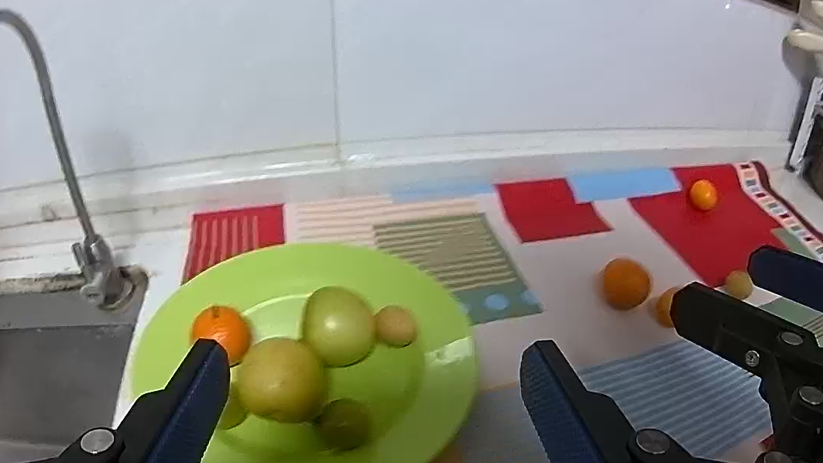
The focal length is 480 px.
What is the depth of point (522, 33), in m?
0.410
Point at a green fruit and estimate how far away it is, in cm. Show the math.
Location: (339, 326)
Endpoints: (338, 287), (338, 366)
Span in the image = 366 − 287 = 79 px
Physical span ≈ 4.8 cm
Distance = focal length × physical span / span in the image = 480 × 4.8 / 79 = 29.2 cm
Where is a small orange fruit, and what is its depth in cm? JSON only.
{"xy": [622, 281], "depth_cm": 32.0}
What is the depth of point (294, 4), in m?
0.363
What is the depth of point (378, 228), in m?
0.423
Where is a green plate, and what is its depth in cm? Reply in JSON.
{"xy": [416, 389], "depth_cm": 27.0}
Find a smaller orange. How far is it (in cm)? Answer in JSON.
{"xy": [218, 323], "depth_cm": 27.9}
